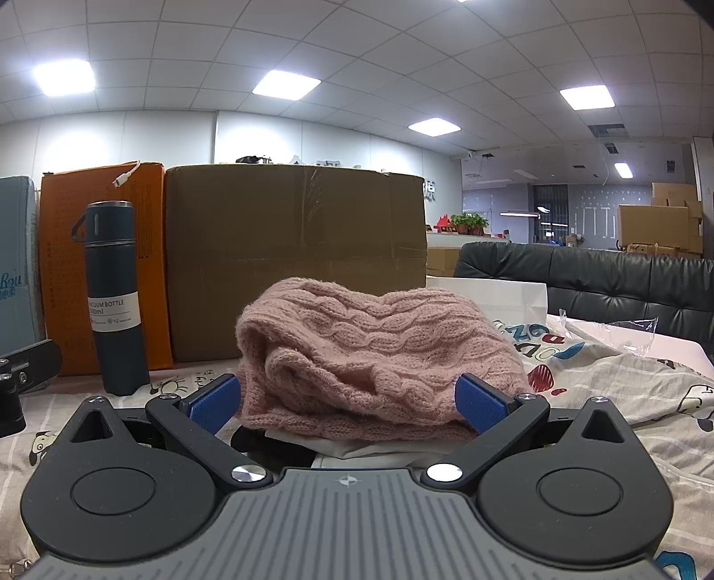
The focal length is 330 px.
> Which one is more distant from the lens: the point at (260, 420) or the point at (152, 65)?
The point at (152, 65)
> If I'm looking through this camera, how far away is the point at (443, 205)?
~5.50 m
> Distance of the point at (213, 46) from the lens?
~2.03 m
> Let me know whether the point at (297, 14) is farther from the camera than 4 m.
No
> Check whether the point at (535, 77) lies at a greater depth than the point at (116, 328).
Yes
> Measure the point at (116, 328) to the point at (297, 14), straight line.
~2.57 m
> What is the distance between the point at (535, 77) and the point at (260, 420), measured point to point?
~3.62 m
